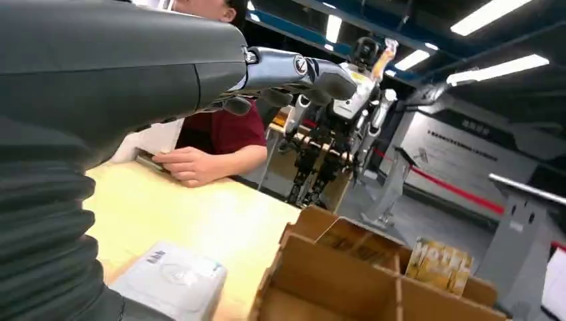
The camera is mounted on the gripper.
The depth at the spot at pixel <394, 268> is 23.2 cm.
Given the spot at pixel <356, 233> and the spot at pixel <281, 291>, the farther one from the lens is the spot at pixel <281, 291>.
The distance of the spot at pixel <373, 57> from the spot at pixel <376, 58> is about 2.2 cm.
The 3D distance between the spot at pixel <356, 233> and the spot at pixel <394, 268> comes to 5.9 cm.
Looking through the camera, the spot at pixel <373, 57> is about 228.8 cm away.
The estimated depth of the spot at pixel <376, 58> from the camera is 228.8 cm.
